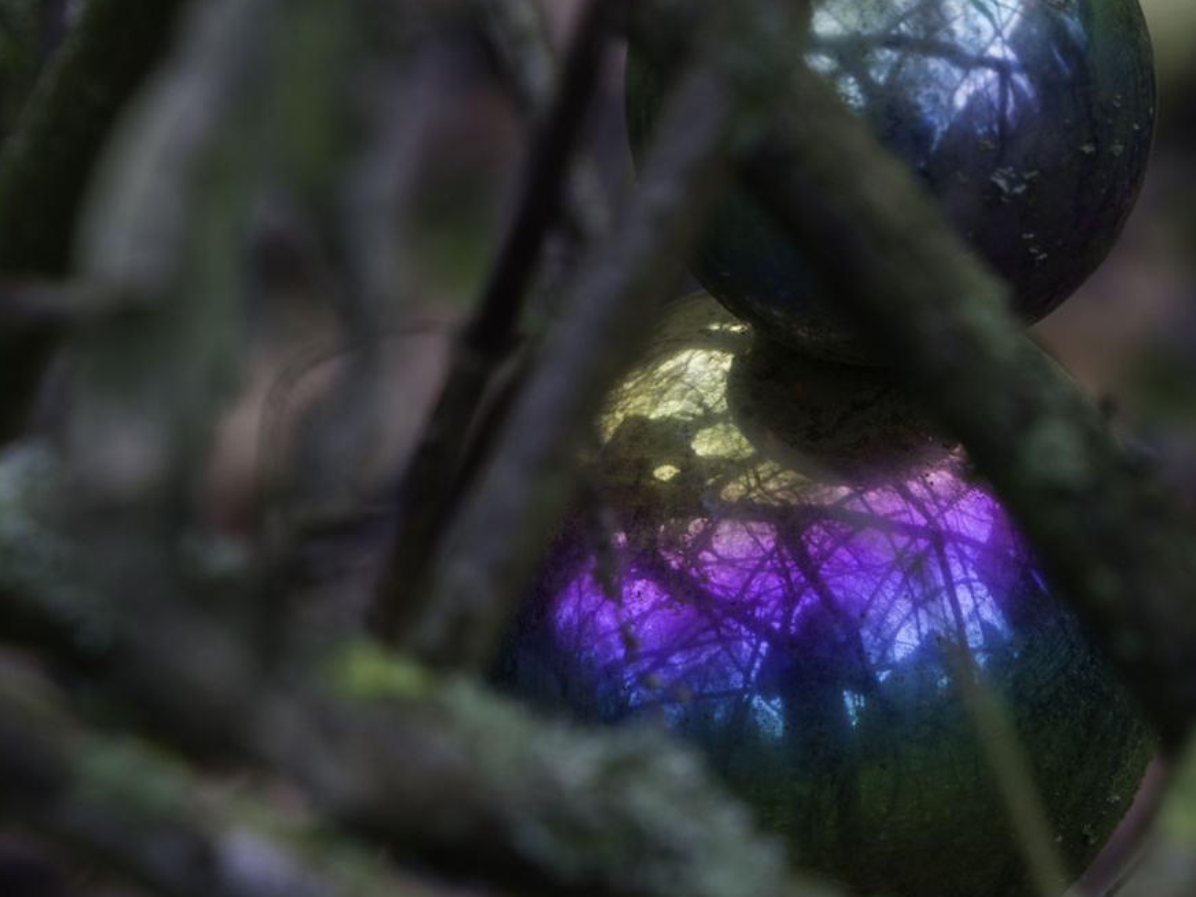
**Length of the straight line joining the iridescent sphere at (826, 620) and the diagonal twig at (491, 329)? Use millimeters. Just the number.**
67

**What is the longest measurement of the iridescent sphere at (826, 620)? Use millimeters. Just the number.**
100

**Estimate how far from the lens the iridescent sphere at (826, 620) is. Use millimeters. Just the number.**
421

